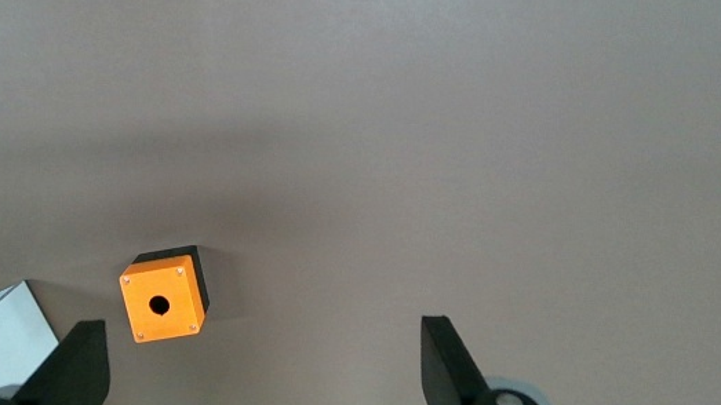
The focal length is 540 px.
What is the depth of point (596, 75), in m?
0.575
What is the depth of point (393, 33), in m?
0.575
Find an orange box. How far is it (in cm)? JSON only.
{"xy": [163, 284], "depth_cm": 55.8}
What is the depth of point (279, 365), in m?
0.639
